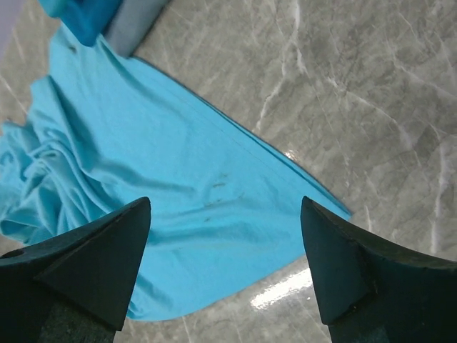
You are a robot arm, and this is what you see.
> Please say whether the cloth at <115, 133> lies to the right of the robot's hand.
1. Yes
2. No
2
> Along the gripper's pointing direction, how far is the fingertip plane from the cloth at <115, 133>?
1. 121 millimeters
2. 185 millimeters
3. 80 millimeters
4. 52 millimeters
2
